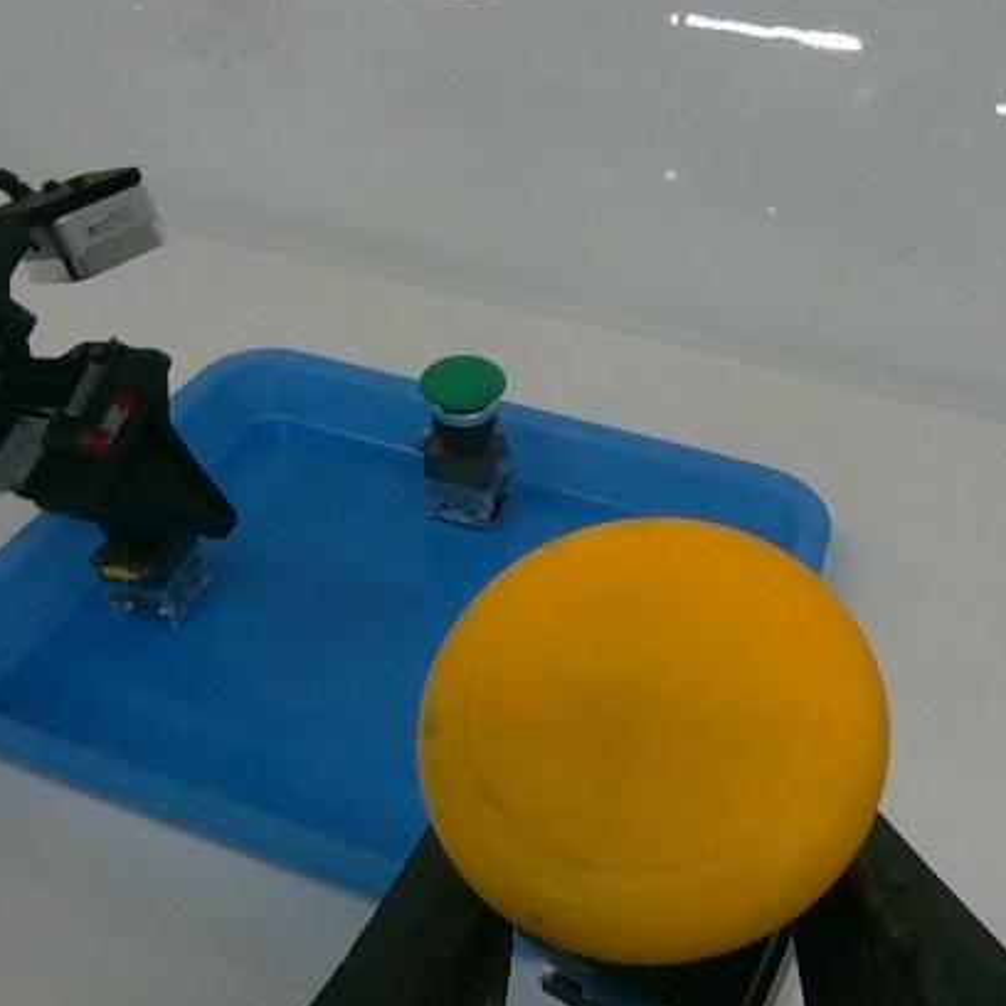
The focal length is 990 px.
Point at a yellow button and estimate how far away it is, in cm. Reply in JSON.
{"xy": [654, 736], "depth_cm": 7.0}
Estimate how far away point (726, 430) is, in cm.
53.4
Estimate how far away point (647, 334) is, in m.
0.621
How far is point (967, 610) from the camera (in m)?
0.441
